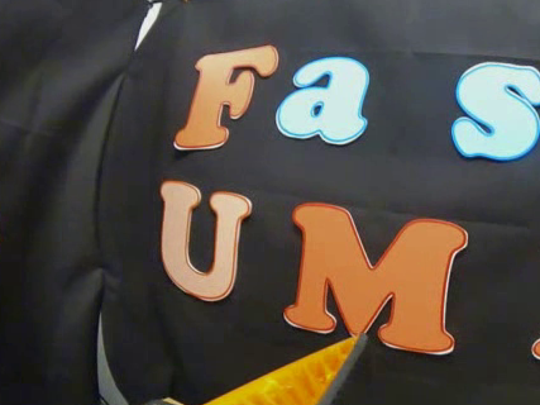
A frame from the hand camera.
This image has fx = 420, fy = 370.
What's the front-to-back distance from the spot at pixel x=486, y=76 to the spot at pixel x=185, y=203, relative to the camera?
353 mm.
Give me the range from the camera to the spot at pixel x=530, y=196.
623 mm.
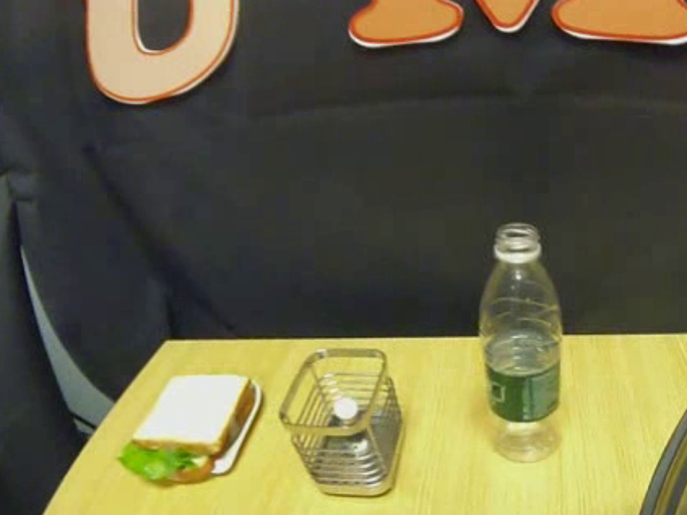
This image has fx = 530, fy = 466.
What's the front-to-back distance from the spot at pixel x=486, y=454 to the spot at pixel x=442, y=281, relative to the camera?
219 mm.
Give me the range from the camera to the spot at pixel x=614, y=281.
573 mm.
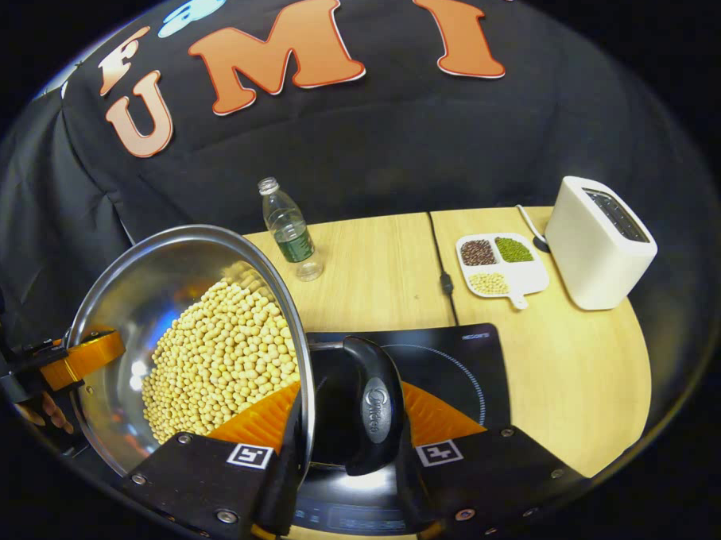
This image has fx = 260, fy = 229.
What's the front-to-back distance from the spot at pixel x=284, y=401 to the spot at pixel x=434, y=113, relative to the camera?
277 mm.
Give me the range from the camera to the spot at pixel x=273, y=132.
428 mm.
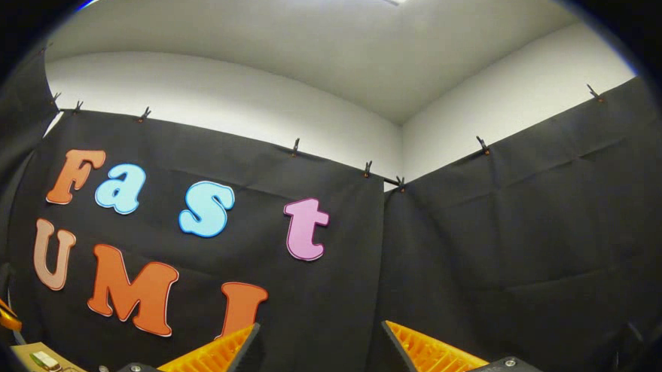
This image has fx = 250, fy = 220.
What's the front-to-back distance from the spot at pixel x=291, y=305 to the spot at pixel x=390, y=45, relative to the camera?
963 mm.
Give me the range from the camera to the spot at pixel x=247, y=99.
1958 mm.
